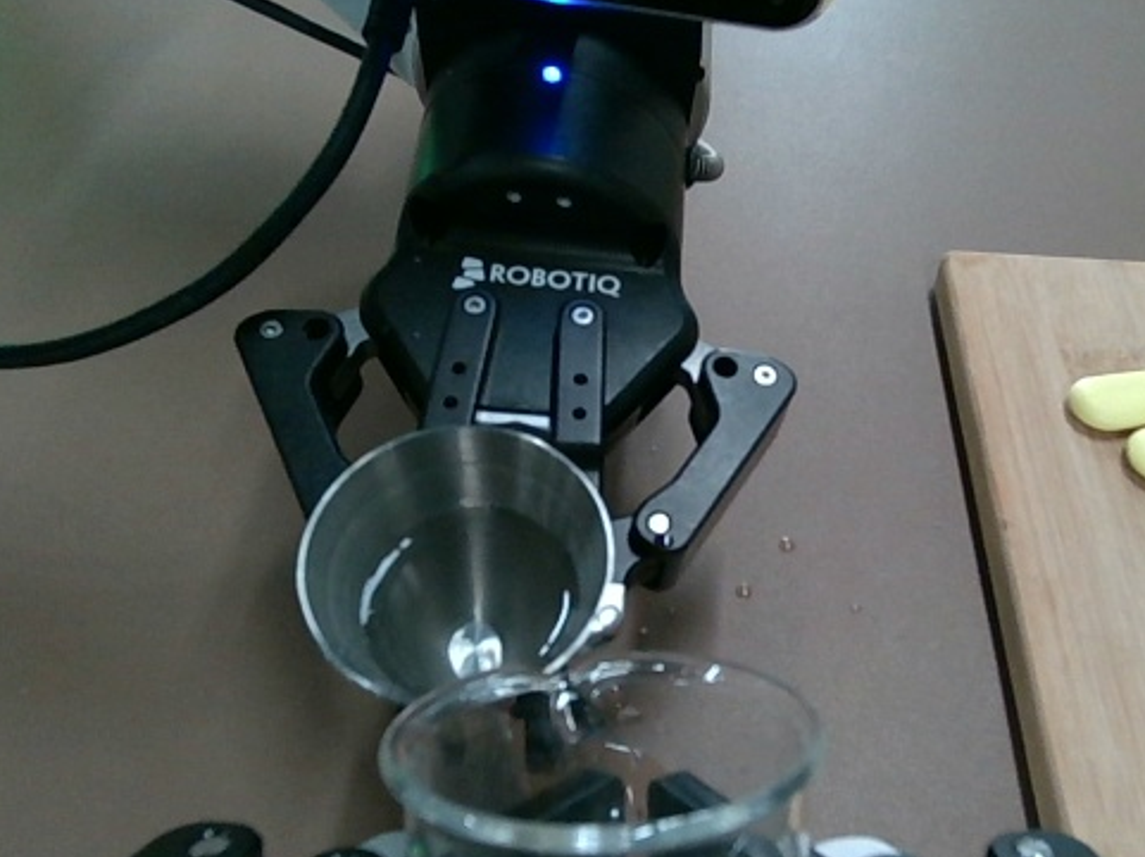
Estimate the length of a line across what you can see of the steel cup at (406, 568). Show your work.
Physical size ~ 4.7 cm
Opposite edges: (297, 595), (607, 519)
Apparent size = sqrt((607 - 297)**2 + (595 - 519)**2) = 319 px
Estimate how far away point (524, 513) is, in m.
0.154
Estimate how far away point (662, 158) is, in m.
0.206
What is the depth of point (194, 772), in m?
0.243
